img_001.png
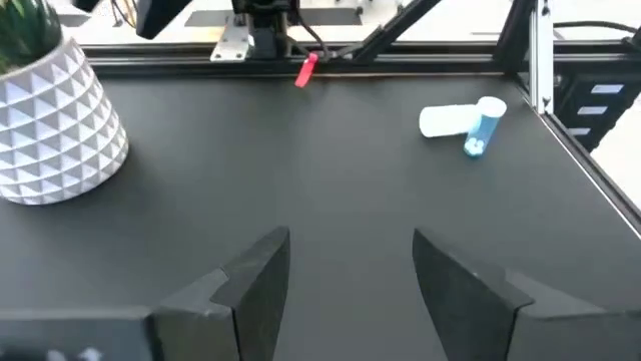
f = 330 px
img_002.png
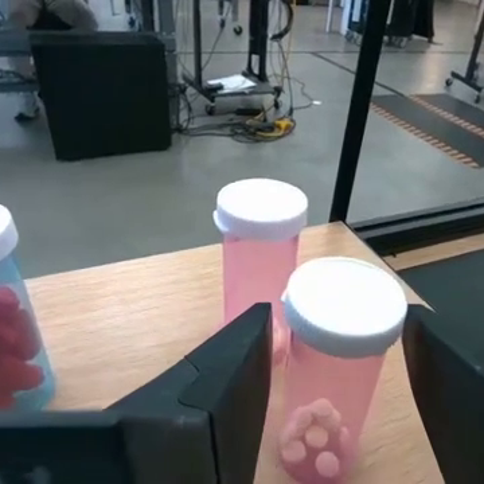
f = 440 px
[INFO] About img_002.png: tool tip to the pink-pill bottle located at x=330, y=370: 0.7 in
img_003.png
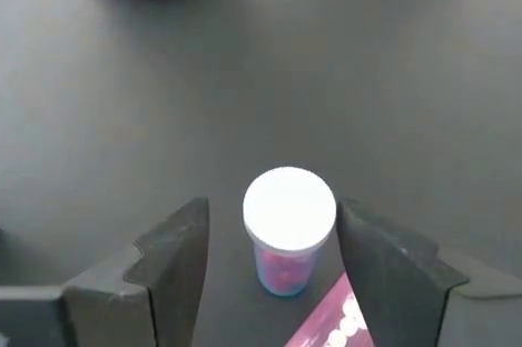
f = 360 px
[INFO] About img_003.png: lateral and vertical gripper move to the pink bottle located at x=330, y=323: right: 0.9 in / down: 2.1 in
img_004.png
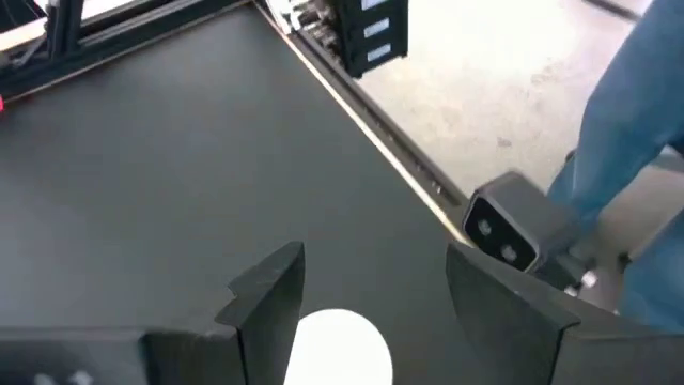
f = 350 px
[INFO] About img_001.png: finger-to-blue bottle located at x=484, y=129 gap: 11.4 in
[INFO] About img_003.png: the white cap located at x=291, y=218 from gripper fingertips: 0.4 in
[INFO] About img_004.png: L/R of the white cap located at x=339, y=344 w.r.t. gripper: left
